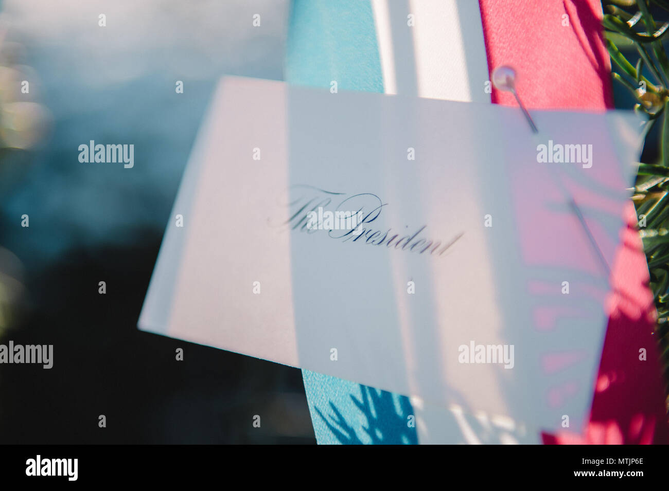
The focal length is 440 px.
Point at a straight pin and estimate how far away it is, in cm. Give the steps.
Location: (510, 86)
Edge pixels: (497, 67), (537, 132)
Size in pixels = √((537 - 497)² + (132 - 67)²) = 76 px
True size ≈ 1.5 cm
Distance = focal length × true size / size in pixels = 440 × 1.5 / 76 = 8.7 cm
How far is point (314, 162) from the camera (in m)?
0.095
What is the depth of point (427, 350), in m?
0.093
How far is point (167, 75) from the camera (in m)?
0.111
